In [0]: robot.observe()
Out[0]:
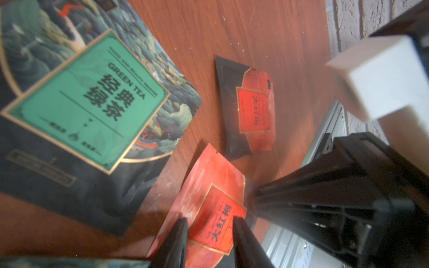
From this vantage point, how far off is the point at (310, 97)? Estimated at 27.8cm.
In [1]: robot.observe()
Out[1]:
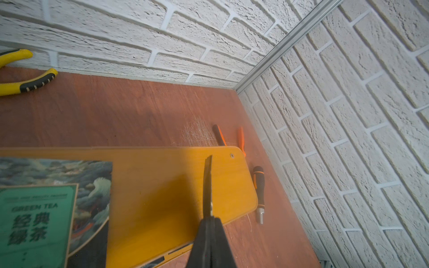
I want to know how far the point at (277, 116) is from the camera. About 60.3cm from the camera.
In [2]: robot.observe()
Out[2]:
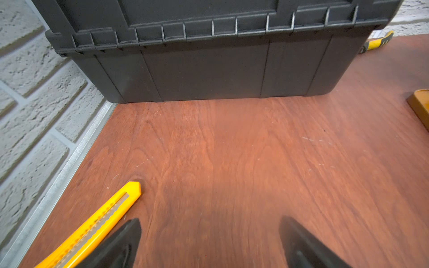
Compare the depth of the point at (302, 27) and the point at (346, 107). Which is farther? The point at (346, 107), by depth.
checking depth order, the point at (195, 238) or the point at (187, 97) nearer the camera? I'd say the point at (195, 238).
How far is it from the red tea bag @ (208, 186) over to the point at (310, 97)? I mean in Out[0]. Around 27.0cm, point to point.
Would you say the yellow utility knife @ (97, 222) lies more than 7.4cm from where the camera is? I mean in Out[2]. yep
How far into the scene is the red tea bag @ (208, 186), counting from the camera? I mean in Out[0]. It's 11.3cm away.
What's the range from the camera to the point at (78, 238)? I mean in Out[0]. It's about 6.6cm away.
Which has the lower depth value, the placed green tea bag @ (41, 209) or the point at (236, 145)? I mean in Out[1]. The placed green tea bag @ (41, 209), it seems.
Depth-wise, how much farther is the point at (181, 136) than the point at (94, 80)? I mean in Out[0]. About 3.1cm.
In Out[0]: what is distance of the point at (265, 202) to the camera I'd say 13.9cm.
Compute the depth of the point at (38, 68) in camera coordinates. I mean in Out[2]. I'd say 20.1cm.
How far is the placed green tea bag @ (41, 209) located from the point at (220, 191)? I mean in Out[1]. Somewhere around 16.1cm.
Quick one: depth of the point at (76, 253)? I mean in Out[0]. It's about 6.5cm away.
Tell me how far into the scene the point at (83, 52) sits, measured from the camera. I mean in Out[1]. It's about 28.9cm away.
